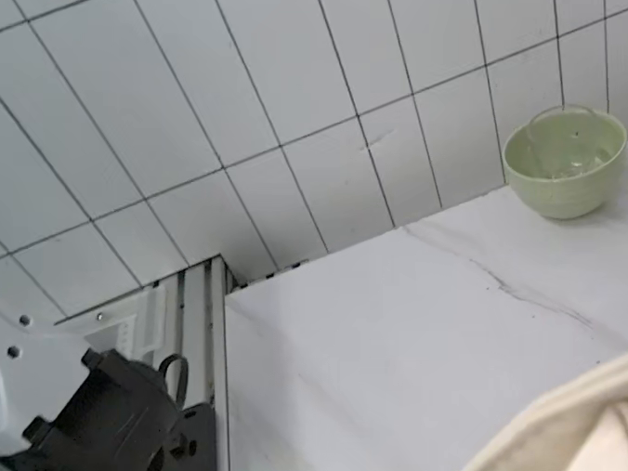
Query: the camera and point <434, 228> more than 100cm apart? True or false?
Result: false
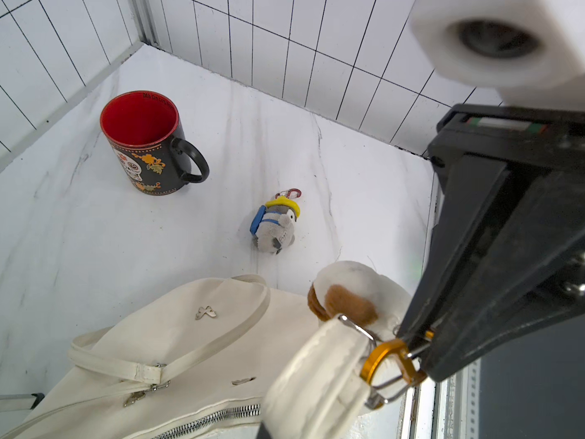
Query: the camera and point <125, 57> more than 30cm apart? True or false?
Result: true
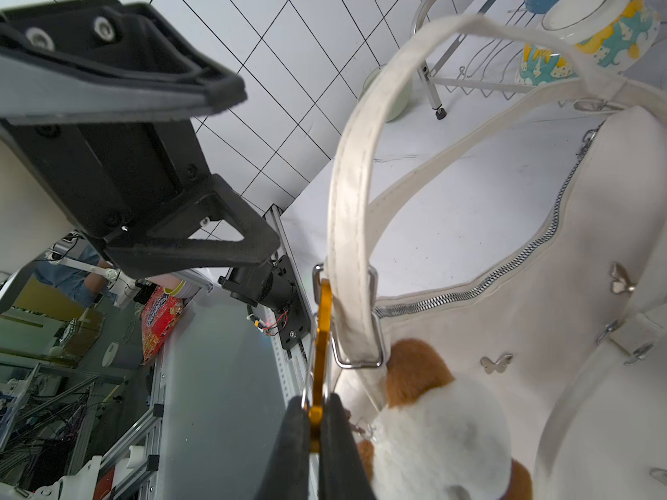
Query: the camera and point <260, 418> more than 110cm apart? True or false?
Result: false
